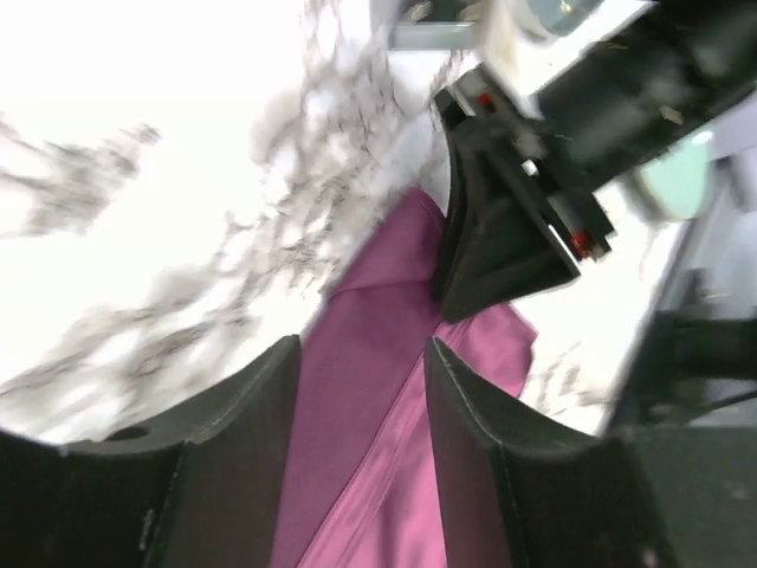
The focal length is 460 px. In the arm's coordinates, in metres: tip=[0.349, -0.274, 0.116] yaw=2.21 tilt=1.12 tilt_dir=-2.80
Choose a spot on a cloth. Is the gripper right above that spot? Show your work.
Cloth: pixel (358, 494)
Going straight down, the gripper lands at: (270, 353)
Offset right in the picture: about 0.053 m
Offset up in the picture: about -0.074 m
Picture right, in the arm's axes = (cos(yaw), sin(yaw)) = (cos(2.21), sin(2.21)) = (-0.597, 0.803)
Picture up, in the arm's axes = (-sin(yaw), cos(yaw)) = (-0.803, -0.597)
Move = offset right * picture right + offset up * picture up = 0.053 * (-0.597, 0.803) + (-0.074) * (-0.803, -0.597) = (0.028, 0.087) m
Goal = tip + move = (0.349, -0.274) + (0.028, 0.087) = (0.377, -0.187) m
Distance to move = sqrt(0.028^2 + 0.087^2) = 0.091 m
Lined up (within 0.02 m)? 0.091 >= 0.02, so no
